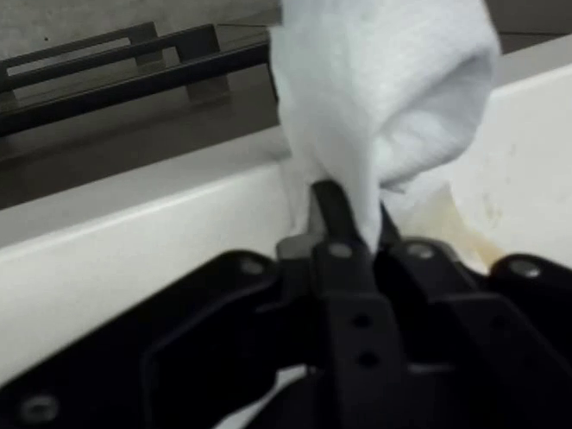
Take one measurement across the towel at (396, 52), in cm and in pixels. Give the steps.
Physical span ~ 5.5 cm
Opposite edges: (270, 40), (496, 62)
Span in the image = sqrt((496 - 270)**2 + (62 - 40)**2) = 227 px
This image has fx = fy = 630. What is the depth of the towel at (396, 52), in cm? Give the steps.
Depth = focal length * physical span / span in the image = 630 * 5.5 / 227 = 15.3 cm
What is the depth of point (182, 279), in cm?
11.6
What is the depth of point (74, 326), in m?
0.181
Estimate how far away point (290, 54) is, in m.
0.150
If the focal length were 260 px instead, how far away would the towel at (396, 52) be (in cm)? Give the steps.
Depth = focal length * physical span / span in the image = 260 * 5.5 / 227 = 6.3 cm
